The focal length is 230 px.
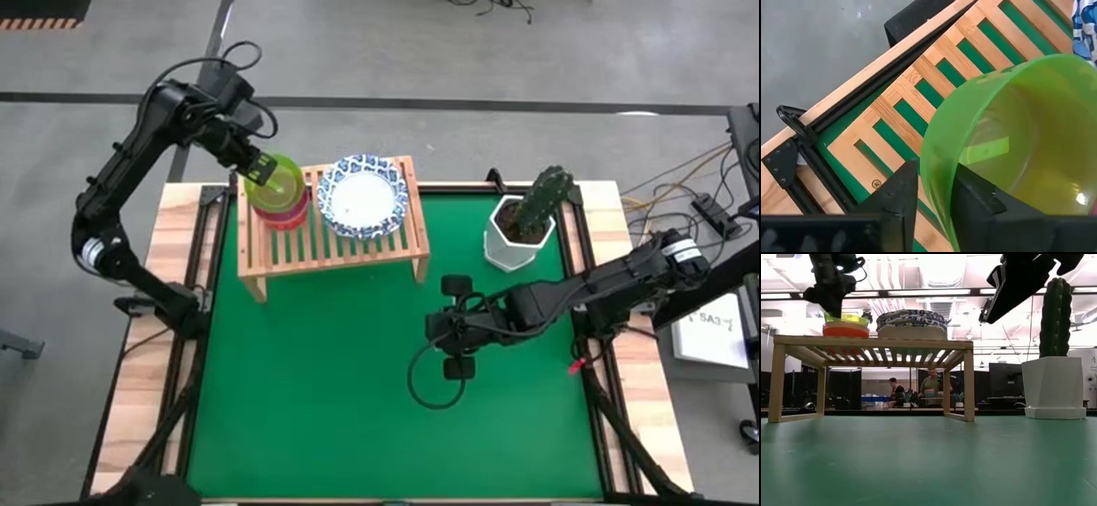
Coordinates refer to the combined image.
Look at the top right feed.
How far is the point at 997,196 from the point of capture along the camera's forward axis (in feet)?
0.23

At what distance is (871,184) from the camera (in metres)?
0.21

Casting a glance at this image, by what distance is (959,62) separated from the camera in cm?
21.5

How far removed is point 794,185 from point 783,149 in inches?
1.76

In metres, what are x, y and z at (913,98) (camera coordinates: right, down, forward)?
(-0.015, -0.026, 0.214)

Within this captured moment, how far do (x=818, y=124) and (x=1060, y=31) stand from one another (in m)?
0.27

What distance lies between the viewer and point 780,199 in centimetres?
25.8

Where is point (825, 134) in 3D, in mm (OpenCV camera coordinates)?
(-124, 10, 261)

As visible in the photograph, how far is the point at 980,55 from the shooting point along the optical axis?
0.22 meters

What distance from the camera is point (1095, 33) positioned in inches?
7.20

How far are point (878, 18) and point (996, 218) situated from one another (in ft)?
3.53

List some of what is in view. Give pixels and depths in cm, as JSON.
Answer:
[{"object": "bowl", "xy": [1000, 150], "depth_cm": 14.6}]

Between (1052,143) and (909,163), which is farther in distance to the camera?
(1052,143)

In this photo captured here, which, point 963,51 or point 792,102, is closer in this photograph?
point 963,51

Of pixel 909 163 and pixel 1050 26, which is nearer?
pixel 909 163

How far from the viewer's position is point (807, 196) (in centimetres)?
25.0

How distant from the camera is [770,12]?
948 mm

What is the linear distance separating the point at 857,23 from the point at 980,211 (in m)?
1.08
